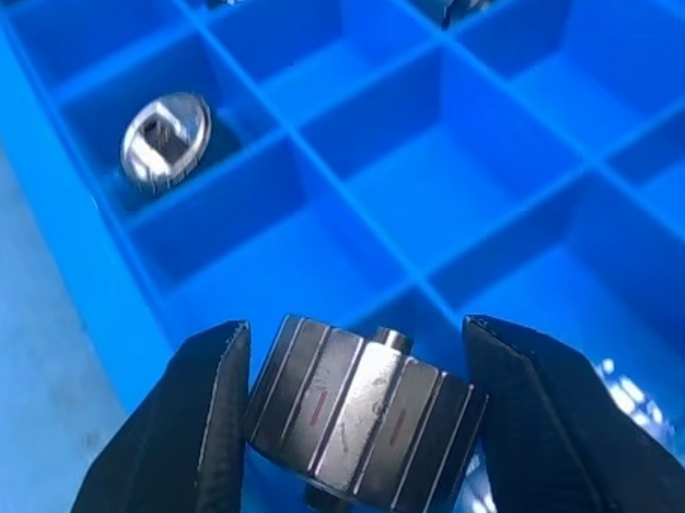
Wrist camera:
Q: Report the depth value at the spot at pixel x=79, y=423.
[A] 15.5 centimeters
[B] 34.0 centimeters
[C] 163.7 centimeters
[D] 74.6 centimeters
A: A
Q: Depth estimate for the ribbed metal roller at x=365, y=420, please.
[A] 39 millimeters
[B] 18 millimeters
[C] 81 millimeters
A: C
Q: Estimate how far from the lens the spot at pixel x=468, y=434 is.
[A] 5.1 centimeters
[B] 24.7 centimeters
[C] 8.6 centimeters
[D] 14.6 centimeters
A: C
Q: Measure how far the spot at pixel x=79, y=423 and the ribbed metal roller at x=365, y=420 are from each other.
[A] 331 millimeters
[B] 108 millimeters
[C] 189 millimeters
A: B
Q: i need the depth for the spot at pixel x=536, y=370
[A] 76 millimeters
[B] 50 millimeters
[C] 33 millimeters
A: A
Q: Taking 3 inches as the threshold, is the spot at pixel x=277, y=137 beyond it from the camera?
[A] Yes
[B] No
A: A
